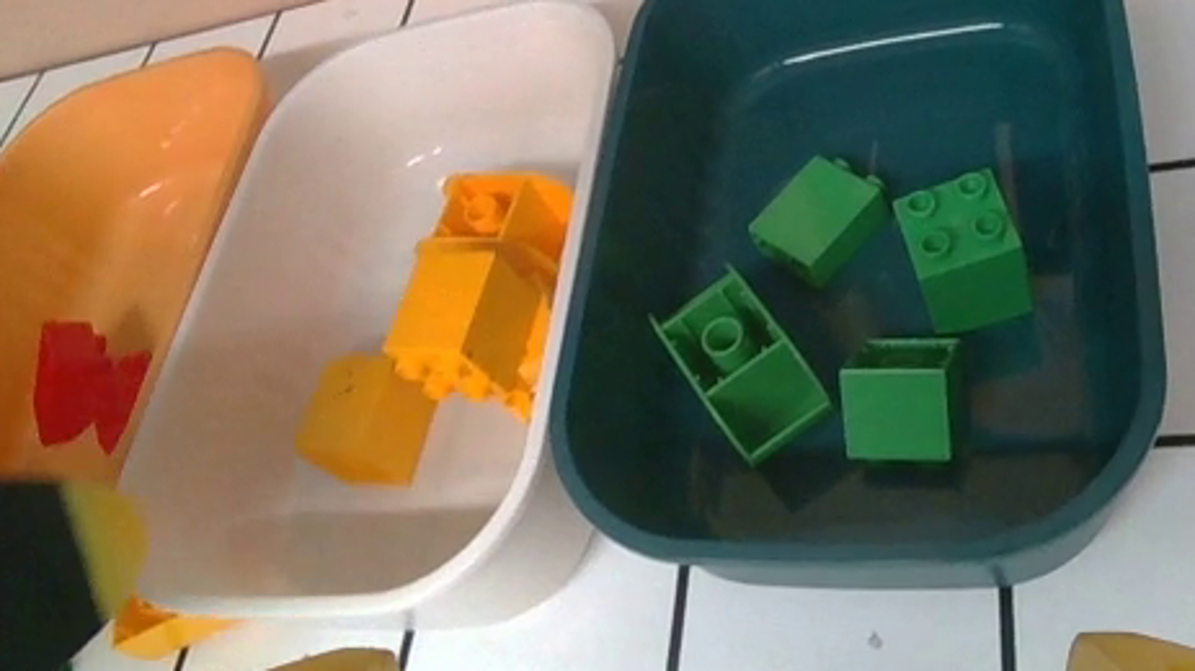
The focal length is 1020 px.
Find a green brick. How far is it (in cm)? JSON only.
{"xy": [956, 225], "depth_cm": 30.8}
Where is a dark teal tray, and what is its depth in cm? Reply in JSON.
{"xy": [922, 32], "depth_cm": 39.7}
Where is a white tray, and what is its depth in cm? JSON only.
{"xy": [496, 89], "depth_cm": 43.9}
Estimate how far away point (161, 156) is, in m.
0.52
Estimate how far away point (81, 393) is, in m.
0.45
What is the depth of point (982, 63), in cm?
38.5
